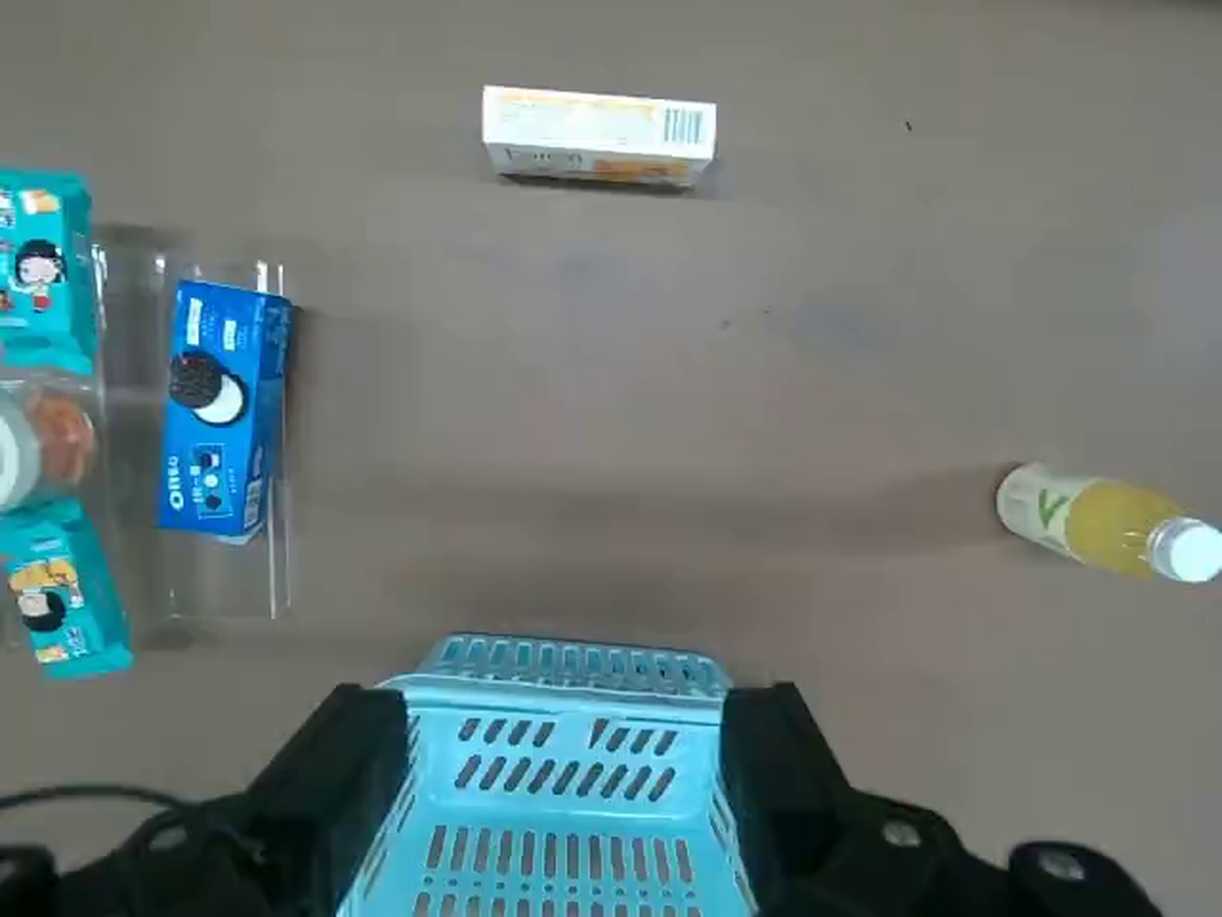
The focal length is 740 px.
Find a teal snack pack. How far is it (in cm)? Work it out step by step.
Position in the image: (48, 314)
Endpoints: (48, 172), (48, 367)
Apparent span = 367 − 172 = 195 px
True span ≈ 12.1 cm
Distance = focal length × true span ÷ apparent span = 740 × 12.1 ÷ 195 = 45.9 cm
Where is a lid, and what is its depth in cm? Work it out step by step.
Position in the image: (1186, 545)
Endpoints: (1185, 518), (1185, 581)
Apparent span = 581 − 518 = 63 px
True span ≈ 3.9 cm
Distance = focal length × true span ÷ apparent span = 740 × 3.9 ÷ 63 = 45.8 cm
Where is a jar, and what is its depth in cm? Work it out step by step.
Position in the image: (48, 440)
Endpoints: (47, 390), (47, 499)
Apparent span = 499 − 390 = 109 px
True span ≈ 7.1 cm
Distance = focal length × true span ÷ apparent span = 740 × 7.1 ÷ 109 = 48.2 cm
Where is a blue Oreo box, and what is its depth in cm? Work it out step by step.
Position in the image: (226, 329)
Endpoints: (212, 533), (234, 288)
Apparent span = √((234 − 212)² + (533 − 288)²) = 246 px
True span ≈ 17.4 cm
Distance = focal length × true span ÷ apparent span = 740 × 17.4 ÷ 246 = 52.3 cm
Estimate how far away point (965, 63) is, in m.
0.59
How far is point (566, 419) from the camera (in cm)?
61.3
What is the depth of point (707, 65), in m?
0.58
